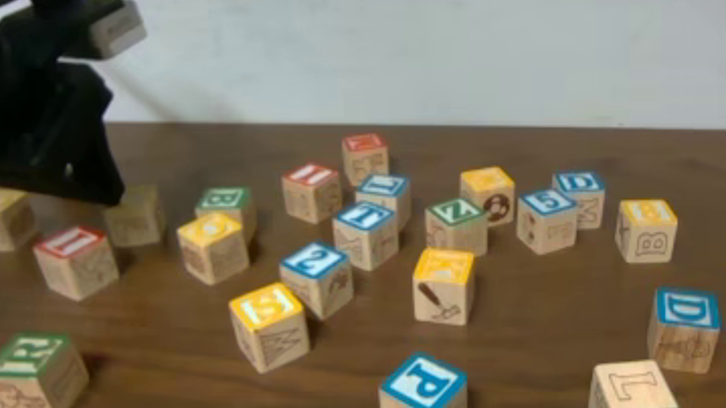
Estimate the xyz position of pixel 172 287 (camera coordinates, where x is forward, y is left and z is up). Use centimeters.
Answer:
(42.2, 11.5, -5.2)

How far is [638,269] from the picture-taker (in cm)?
39.5

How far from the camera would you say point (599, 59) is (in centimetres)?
56.2

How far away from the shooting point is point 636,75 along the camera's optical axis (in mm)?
563

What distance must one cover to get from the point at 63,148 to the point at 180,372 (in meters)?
0.13

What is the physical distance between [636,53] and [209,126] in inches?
15.63

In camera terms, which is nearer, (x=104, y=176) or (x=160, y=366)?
(x=160, y=366)

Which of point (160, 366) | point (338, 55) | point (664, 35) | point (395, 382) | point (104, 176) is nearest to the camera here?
point (395, 382)

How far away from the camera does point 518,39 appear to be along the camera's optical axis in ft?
1.86

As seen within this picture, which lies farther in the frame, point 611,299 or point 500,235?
point 500,235

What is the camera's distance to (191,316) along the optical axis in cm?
39.6

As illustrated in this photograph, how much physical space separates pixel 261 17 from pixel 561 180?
31.0 cm

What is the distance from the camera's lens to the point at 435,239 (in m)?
0.41

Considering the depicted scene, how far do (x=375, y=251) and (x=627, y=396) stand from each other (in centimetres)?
18.7

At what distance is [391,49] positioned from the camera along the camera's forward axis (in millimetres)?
592

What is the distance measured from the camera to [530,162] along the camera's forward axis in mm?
535

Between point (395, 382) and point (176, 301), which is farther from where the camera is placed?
point (176, 301)

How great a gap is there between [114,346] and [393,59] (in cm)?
34.3

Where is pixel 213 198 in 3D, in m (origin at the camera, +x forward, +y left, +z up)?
(0.454, 0.097, 0.003)

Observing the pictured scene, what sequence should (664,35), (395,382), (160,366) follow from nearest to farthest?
1. (395,382)
2. (160,366)
3. (664,35)

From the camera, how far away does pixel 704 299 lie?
0.32 meters

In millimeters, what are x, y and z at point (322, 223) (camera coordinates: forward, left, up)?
(475, 27, -14)

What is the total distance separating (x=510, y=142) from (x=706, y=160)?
0.548ft
